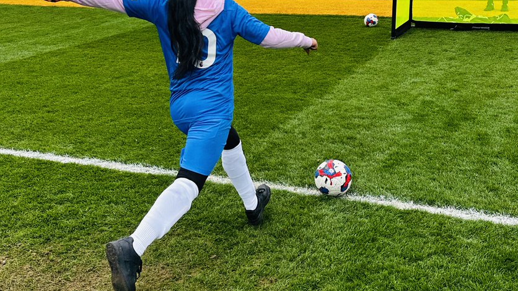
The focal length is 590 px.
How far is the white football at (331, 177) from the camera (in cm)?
421.9
